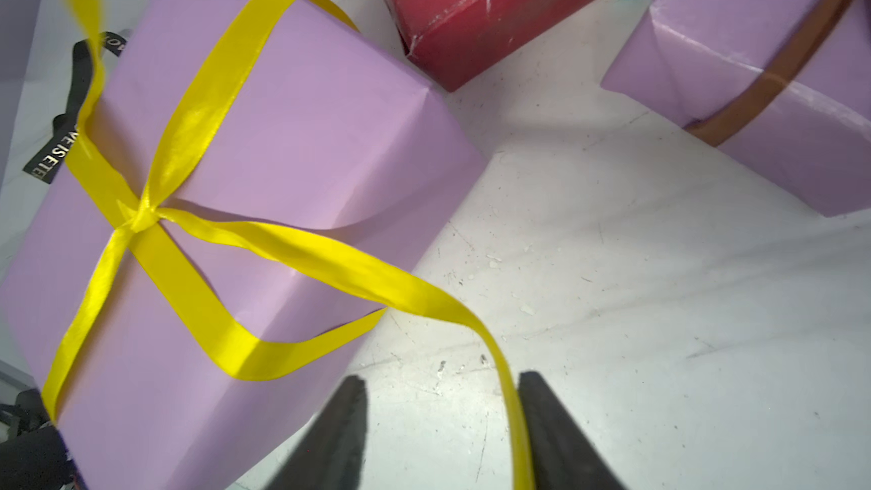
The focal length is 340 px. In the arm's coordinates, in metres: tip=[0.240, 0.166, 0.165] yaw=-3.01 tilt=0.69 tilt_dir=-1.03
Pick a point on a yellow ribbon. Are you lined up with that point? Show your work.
Yellow ribbon: at (295, 245)
Going straight down, the gripper lands at: (508, 312)
Gap right in the image ≈ -0.066 m
Gap up in the image ≈ 0.039 m
Image right, in the arm's axes = (cos(yaw), sin(yaw)) = (cos(-3.01), sin(-3.01)) = (-0.991, -0.131)
Image up, in the arm's axes = (-sin(yaw), cos(yaw)) = (0.131, -0.991)
Move = gap right * image right + gap up * image up = -0.066 * (-0.991, -0.131) + 0.039 * (0.131, -0.991) = (0.071, -0.030) m
Target = tip + move = (0.240, 0.166) + (0.071, -0.030) = (0.311, 0.136) m
Length of the move = sqrt(0.071^2 + (-0.030)^2) = 0.077 m
Lined up (within 0.02 m)? 0.077 >= 0.02, so no
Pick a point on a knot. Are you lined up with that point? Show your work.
Knot: at (141, 215)
Going straight down, the gripper lands at: (508, 312)
Gap right in the image ≈ -0.147 m
Gap up in the image ≈ 0.052 m
Image right, in the arm's axes = (cos(yaw), sin(yaw)) = (cos(-3.01), sin(-3.01)) = (-0.991, -0.131)
Image up, in the arm's axes = (-sin(yaw), cos(yaw)) = (0.131, -0.991)
Move = gap right * image right + gap up * image up = -0.147 * (-0.991, -0.131) + 0.052 * (0.131, -0.991) = (0.152, -0.032) m
Target = tip + move = (0.240, 0.166) + (0.152, -0.032) = (0.392, 0.134) m
Length of the move = sqrt(0.152^2 + (-0.032)^2) = 0.155 m
Lined up (within 0.02 m)? 0.155 >= 0.02, so no
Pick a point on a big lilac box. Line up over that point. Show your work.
Big lilac box: at (301, 114)
Going straight down, the gripper lands at: (508, 312)
Gap right in the image ≈ -0.067 m
Gap up in the image ≈ 0.091 m
Image right, in the arm's axes = (cos(yaw), sin(yaw)) = (cos(-3.01), sin(-3.01)) = (-0.991, -0.131)
Image up, in the arm's axes = (-sin(yaw), cos(yaw)) = (0.131, -0.991)
Move = gap right * image right + gap up * image up = -0.067 * (-0.991, -0.131) + 0.091 * (0.131, -0.991) = (0.078, -0.081) m
Target = tip + move = (0.240, 0.166) + (0.078, -0.081) = (0.318, 0.085) m
Length of the move = sqrt(0.078^2 + (-0.081)^2) = 0.112 m
Lined up already (within 0.02 m)? 0.112 >= 0.02, so no
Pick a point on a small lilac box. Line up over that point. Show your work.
Small lilac box: at (797, 87)
Going straight down, the gripper lands at: (508, 312)
Gap right in the image ≈ 0.129 m
Gap up in the image ≈ 0.099 m
Image right, in the arm's axes = (cos(yaw), sin(yaw)) = (cos(-3.01), sin(-3.01)) = (-0.991, -0.131)
Image up, in the arm's axes = (-sin(yaw), cos(yaw)) = (0.131, -0.991)
Move = gap right * image right + gap up * image up = 0.129 * (-0.991, -0.131) + 0.099 * (0.131, -0.991) = (-0.115, -0.115) m
Target = tip + move = (0.240, 0.166) + (-0.115, -0.115) = (0.125, 0.051) m
Length of the move = sqrt((-0.115)^2 + (-0.115)^2) = 0.163 m
Lined up already (within 0.02 m)? 0.163 >= 0.02, so no
